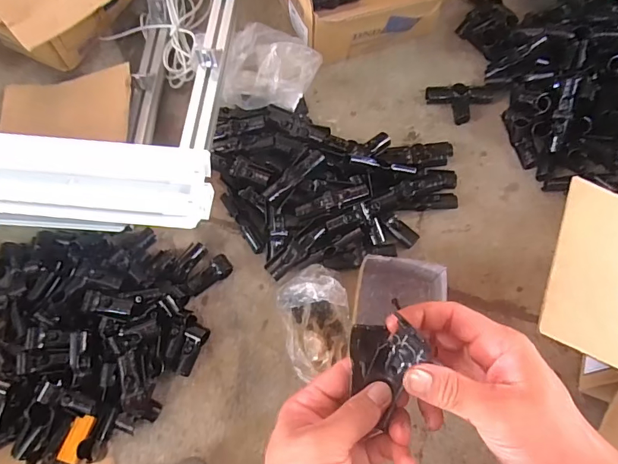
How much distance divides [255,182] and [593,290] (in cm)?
57.1

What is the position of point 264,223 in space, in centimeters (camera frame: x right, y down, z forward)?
(-8.1, -1.5, 79.7)

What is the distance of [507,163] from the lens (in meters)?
0.873

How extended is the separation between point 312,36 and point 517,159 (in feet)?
1.627

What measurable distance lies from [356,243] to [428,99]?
0.389 m

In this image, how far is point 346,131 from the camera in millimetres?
914

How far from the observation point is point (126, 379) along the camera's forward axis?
65.4 centimetres

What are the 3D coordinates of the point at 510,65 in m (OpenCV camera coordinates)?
(0.436, -0.361, 0.937)

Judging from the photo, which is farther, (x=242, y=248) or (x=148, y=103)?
(x=148, y=103)

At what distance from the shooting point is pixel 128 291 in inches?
28.62

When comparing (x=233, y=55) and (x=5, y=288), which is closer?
(x=5, y=288)

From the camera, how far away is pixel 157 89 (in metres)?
0.928

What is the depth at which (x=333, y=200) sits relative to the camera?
0.760 metres

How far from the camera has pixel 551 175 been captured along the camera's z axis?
83.6cm

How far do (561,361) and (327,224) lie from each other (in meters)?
0.444

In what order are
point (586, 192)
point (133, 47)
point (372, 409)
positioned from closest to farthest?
point (372, 409)
point (586, 192)
point (133, 47)

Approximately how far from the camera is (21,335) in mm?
675

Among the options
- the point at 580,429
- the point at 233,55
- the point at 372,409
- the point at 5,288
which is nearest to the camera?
the point at 580,429

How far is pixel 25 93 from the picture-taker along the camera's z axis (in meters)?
0.910

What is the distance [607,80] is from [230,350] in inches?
33.60

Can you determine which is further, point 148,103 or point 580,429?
point 148,103

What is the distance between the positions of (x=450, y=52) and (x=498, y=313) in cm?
62.3

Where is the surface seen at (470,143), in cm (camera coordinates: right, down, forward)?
(33.4, -18.3, 89.7)
